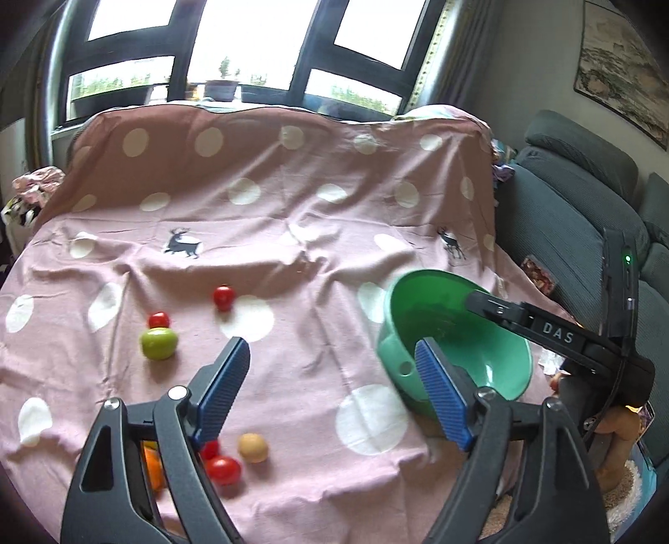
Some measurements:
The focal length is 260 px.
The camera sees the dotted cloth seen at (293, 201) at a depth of 20 inches.
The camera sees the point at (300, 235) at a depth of 16 inches.
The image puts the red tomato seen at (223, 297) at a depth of 11 inches.
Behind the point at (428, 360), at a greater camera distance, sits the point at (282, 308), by 8 inches.
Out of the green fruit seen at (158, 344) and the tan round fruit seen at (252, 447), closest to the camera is the tan round fruit.
